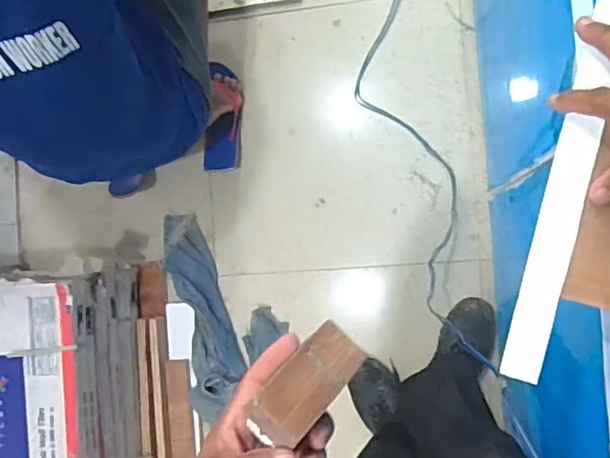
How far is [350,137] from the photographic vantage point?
4.248 feet

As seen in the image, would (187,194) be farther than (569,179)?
Yes

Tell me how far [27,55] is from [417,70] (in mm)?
823

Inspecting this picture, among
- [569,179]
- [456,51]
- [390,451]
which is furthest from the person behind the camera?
[456,51]

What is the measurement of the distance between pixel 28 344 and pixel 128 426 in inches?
12.60

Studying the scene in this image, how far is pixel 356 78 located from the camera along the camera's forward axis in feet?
4.229

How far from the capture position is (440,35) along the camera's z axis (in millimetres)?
1258

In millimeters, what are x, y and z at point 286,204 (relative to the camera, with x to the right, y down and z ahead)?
(-43, -57, 1340)

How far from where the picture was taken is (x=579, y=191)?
0.438 metres

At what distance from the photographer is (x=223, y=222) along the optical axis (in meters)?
1.361

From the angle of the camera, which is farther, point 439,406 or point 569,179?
point 439,406

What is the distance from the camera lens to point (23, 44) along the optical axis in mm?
701

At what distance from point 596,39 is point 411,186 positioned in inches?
33.66

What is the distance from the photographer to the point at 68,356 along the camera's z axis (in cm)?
108.1

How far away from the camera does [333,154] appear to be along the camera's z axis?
1.305m

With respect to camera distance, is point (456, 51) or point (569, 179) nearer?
point (569, 179)

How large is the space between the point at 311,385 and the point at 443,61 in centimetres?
101.1

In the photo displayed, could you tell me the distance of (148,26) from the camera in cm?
88.0

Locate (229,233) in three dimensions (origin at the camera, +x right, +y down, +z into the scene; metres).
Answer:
(-0.177, 0.010, 1.364)

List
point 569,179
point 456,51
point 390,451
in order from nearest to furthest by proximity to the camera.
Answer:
point 569,179
point 390,451
point 456,51

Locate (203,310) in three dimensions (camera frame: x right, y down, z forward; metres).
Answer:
(-0.234, 0.189, 1.342)

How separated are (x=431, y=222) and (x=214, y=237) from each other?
0.507 metres

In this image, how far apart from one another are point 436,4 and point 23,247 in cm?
114.3
